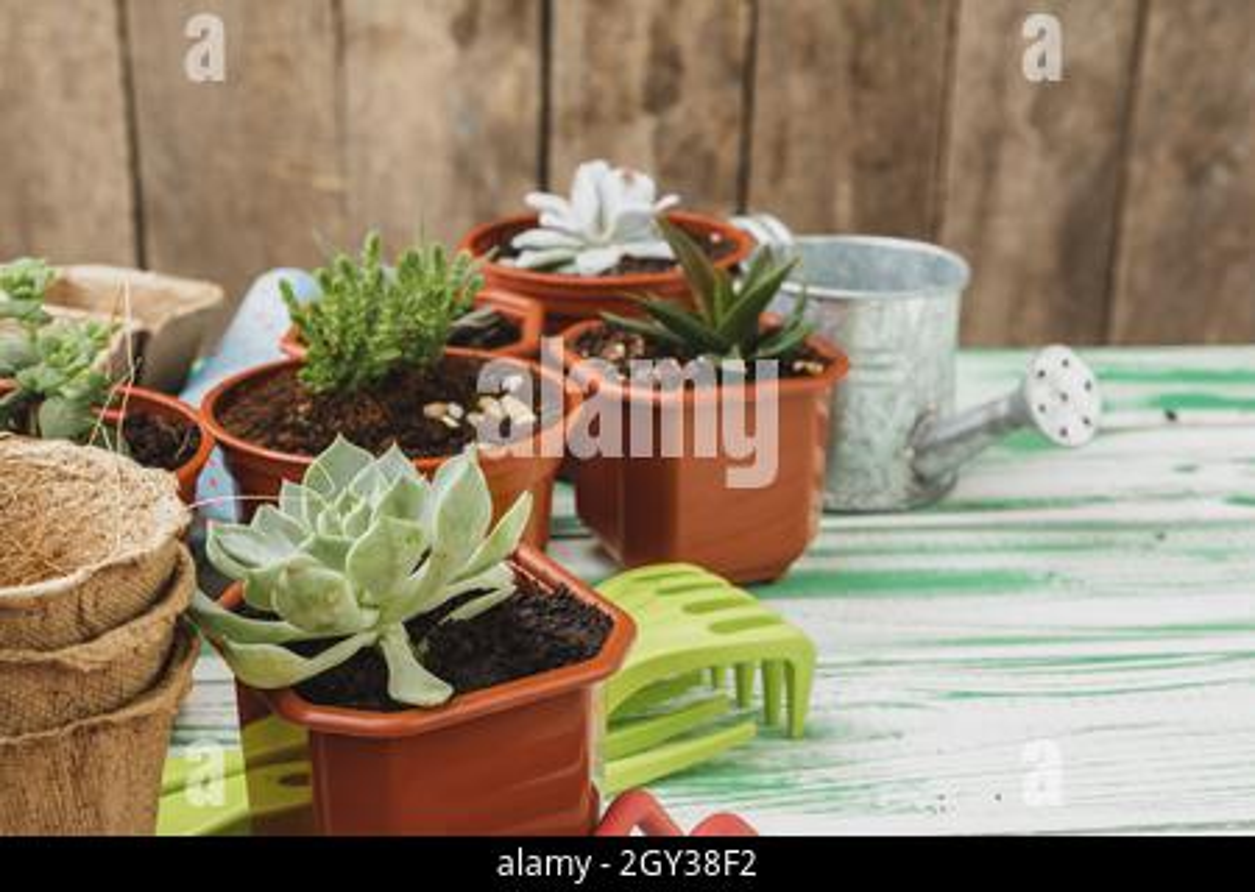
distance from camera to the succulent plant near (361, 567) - 646 mm
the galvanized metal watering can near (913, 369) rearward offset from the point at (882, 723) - 157 mm
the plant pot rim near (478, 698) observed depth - 651 mm
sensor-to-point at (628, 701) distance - 804 mm
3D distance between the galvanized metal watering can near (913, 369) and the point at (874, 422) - 23 mm
